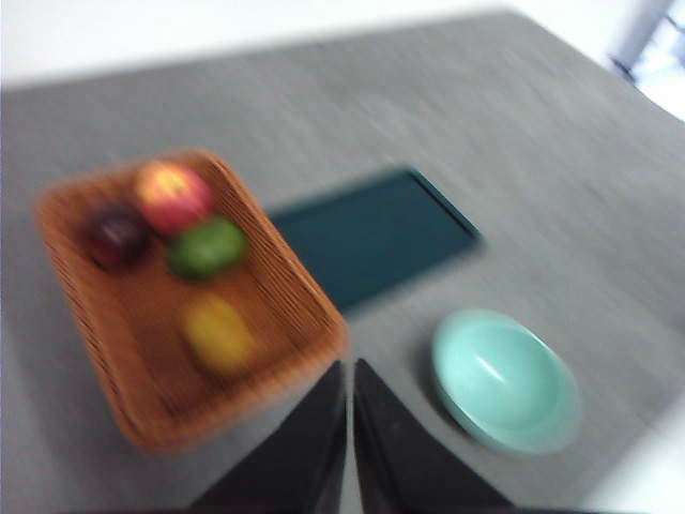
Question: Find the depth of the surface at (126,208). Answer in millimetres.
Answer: ~483 mm

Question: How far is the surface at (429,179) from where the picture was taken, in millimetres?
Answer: ~701 mm

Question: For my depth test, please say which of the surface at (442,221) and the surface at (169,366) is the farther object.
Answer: the surface at (442,221)

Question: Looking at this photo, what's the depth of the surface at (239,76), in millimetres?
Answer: ~791 mm

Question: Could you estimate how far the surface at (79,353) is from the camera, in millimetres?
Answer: ~450 mm

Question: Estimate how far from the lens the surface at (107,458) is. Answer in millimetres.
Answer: ~397 mm

